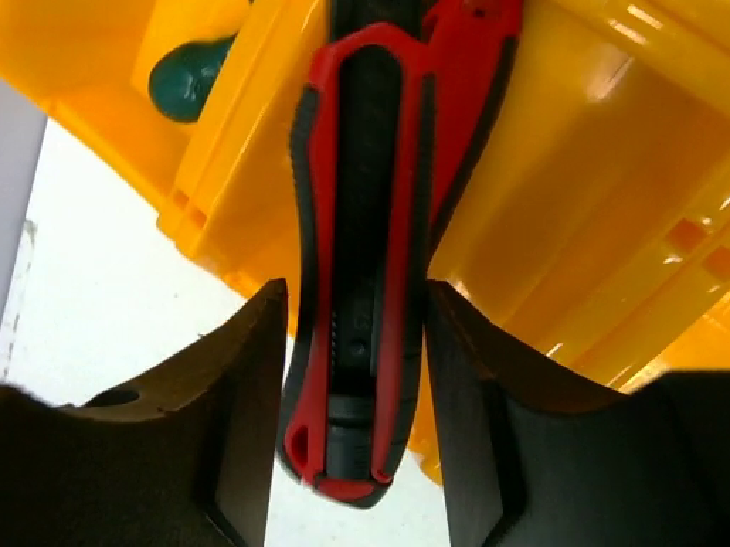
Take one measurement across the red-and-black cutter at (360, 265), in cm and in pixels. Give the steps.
True size ≈ 11.8 cm
Opposite edges: (308, 482), (423, 6)
Size in pixels = √((423 - 308)² + (482 - 6)²) = 490 px
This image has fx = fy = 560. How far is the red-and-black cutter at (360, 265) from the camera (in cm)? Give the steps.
Distance from the camera = focal length × true size / size in pixels = 560 × 11.8 / 490 = 13.5 cm
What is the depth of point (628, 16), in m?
0.120
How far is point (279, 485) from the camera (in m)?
0.319
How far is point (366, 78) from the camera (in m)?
0.122
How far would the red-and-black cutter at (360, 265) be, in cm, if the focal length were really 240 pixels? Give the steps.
Distance from the camera = focal length × true size / size in pixels = 240 × 11.8 / 490 = 5.8 cm
